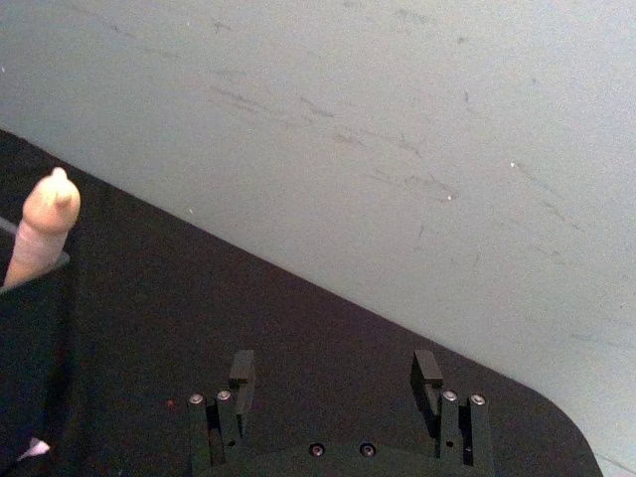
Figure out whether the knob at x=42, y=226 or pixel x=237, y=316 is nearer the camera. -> knob at x=42, y=226
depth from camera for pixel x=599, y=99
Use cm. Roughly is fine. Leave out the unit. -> 32
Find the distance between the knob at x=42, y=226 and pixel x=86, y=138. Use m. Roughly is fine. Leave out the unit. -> 0.40
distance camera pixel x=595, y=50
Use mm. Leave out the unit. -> 310
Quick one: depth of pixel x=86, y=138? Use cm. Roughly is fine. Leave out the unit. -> 47
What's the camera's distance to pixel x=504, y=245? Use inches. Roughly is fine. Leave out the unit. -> 15
